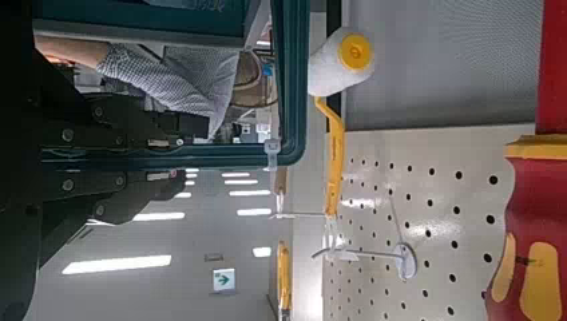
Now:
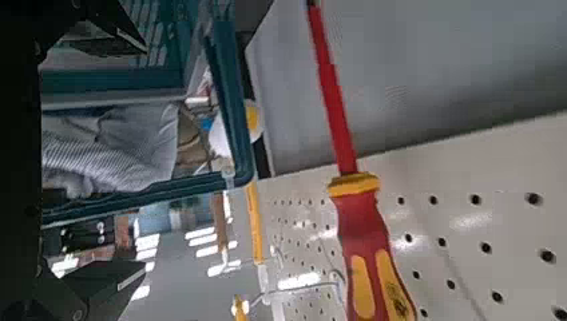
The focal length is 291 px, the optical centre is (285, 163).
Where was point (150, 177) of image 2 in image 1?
[206, 110]
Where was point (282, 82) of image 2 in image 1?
[382, 26]
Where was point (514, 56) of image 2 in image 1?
out of view
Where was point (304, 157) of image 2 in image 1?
[388, 116]
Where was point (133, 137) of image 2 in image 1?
[194, 65]
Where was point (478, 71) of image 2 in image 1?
out of view
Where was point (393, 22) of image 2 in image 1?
out of view
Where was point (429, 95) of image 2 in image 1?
out of view
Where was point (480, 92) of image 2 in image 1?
out of view
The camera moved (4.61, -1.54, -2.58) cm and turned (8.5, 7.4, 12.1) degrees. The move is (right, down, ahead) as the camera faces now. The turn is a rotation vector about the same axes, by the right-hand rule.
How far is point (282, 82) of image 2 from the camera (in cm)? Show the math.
In image 1: (382, 26)
Lens distortion: small
With the camera's turn undone = (382, 26) rotated by (-8.5, -7.4, -12.1) degrees = (314, 67)
Parallax in x = 314 - 282 = 32 px
Pixels from centre = 314 - 285 = 29 px
Depth = (focal length * move right - pixels from centre * move ahead) / parallax = (291 * 4.61 - 29 * (-2.58)) / 32 = (1341.51 - (-74.82)) / 32 = 1416.33 / 32 = 44.3 cm
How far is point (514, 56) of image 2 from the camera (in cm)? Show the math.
In image 1: out of view, so can't triangulate
Depth ≈ 16.7 cm
